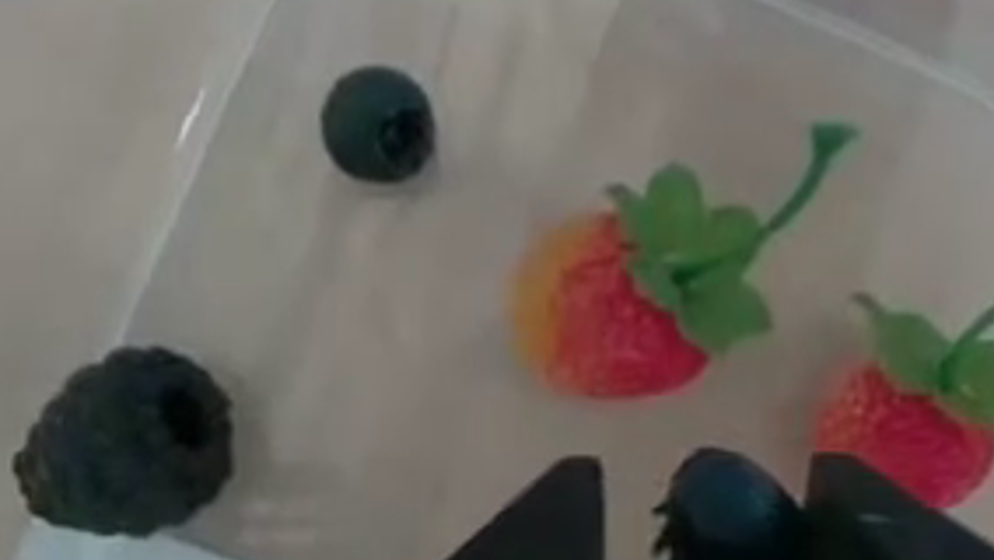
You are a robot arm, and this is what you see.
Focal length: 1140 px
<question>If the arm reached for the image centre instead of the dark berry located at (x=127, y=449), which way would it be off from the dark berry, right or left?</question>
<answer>right</answer>
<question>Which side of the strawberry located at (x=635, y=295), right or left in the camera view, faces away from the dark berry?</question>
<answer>right</answer>
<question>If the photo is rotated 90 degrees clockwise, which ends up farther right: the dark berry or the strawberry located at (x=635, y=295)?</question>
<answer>the strawberry</answer>
